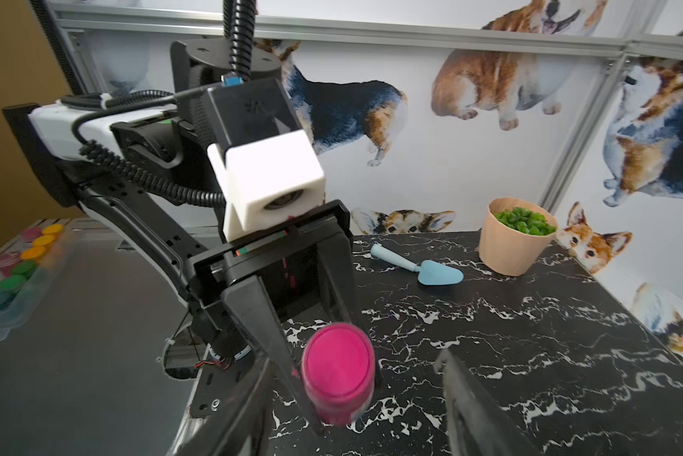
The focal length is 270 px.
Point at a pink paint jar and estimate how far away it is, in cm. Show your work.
Pixel: (340, 361)
Opposite edges: (302, 374), (374, 374)
Span in pixels = 374 - 302 = 72 px
True span ≈ 3.0 cm
Depth = focal length · true span / span in pixels = 270 · 3.0 / 72 = 11.2 cm
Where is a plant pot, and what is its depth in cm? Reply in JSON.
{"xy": [509, 250], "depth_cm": 54.3}
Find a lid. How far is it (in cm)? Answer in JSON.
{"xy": [52, 230], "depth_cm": 58.3}
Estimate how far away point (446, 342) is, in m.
0.464
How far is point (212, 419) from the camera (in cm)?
6.6
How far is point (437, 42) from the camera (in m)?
0.503
